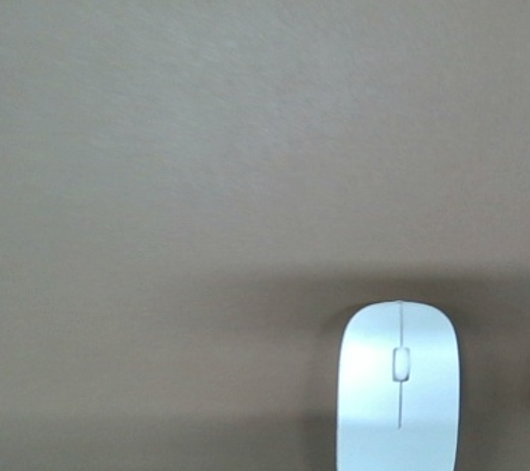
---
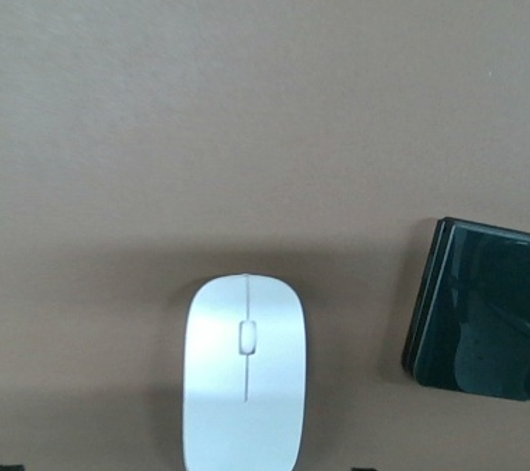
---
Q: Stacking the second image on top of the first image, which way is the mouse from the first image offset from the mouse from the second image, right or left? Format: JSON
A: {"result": "right"}
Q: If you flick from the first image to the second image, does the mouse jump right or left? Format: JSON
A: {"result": "left"}
